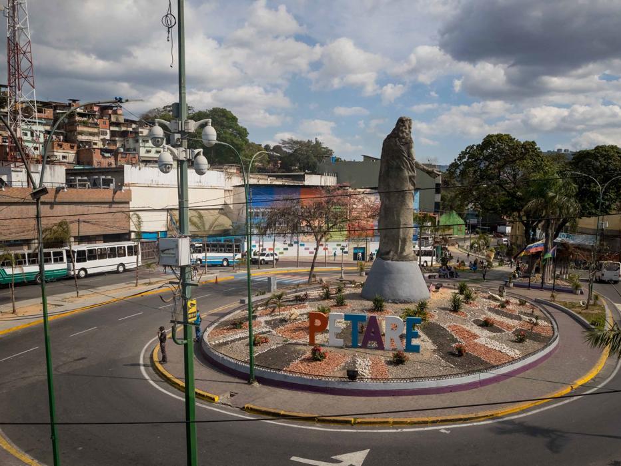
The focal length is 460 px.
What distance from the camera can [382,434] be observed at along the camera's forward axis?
1401 cm

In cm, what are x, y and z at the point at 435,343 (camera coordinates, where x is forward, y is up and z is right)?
(2069, -501, 571)

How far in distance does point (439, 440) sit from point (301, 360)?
723 centimetres

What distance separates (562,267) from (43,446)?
52.5m

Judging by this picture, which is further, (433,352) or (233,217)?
(233,217)

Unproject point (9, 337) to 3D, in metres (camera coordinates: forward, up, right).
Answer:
(24.89, -5.60, -16.12)

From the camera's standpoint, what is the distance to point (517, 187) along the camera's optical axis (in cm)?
4834

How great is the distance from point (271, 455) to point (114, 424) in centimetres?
556

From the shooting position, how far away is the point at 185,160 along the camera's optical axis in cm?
996

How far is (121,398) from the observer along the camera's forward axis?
1678 cm

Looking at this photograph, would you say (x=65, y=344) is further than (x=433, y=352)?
Yes

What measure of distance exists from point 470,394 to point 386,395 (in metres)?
3.08

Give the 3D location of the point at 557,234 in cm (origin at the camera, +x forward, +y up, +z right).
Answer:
(4424, -10, 2412)

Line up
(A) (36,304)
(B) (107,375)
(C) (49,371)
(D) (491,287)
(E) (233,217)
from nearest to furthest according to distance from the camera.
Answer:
(C) (49,371)
(B) (107,375)
(A) (36,304)
(D) (491,287)
(E) (233,217)

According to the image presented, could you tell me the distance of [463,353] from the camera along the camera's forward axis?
63.8 feet

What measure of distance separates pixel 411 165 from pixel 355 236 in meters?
35.0

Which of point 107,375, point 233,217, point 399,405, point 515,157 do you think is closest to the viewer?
point 399,405

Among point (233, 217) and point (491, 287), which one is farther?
point (233, 217)

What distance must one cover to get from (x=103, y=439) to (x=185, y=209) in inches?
330

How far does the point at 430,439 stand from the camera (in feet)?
44.7

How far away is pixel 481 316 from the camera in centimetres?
2468

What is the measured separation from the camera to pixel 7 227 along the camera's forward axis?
43903mm

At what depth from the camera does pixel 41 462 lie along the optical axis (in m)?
12.7
